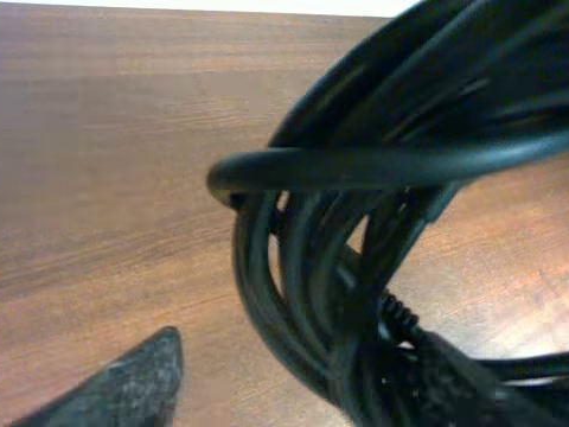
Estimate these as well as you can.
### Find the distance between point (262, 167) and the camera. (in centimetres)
approx. 7.4cm

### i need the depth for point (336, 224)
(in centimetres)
approx. 8.3cm

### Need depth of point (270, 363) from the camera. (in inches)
approx. 15.9in

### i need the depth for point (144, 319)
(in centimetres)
approx. 39.2cm

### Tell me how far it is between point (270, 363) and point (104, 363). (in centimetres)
approx. 15.8cm

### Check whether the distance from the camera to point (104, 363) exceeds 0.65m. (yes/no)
no

